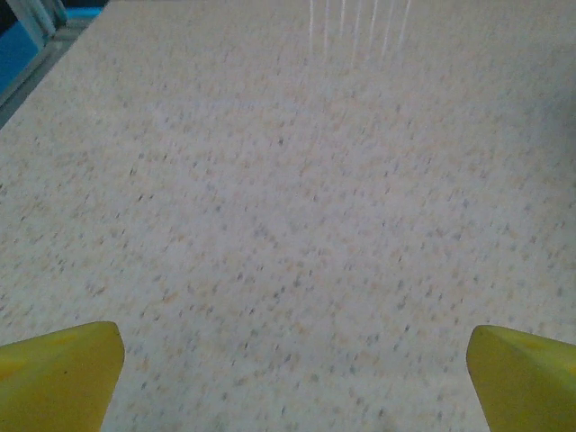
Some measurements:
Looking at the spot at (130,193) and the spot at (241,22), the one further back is the spot at (241,22).
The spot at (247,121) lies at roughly 26.5cm from the camera.
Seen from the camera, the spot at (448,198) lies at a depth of 21.3cm.
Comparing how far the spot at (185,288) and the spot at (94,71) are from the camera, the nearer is the spot at (185,288).
